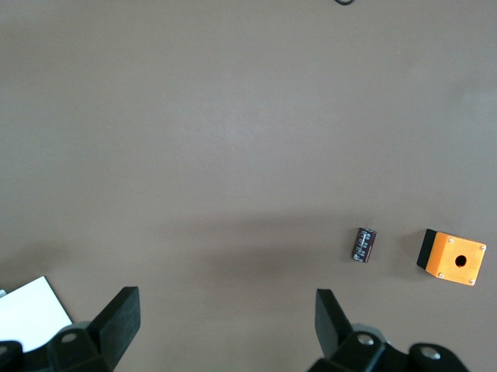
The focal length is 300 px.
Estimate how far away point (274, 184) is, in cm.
57.7
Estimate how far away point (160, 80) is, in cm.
55.8
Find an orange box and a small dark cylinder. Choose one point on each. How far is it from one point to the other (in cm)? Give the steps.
Orange box: pixel (453, 260), depth ≈ 53.0 cm
Small dark cylinder: pixel (363, 243), depth ≈ 56.1 cm
Difference in the image plane ≈ 15.2 cm
Depth difference = 56.1 − 53.0 = 3.1 cm
Distance = √(difference in the image plane² + depth difference²) = √(15.2² + 3.1²) = 15.5 cm
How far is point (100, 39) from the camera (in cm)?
55.1
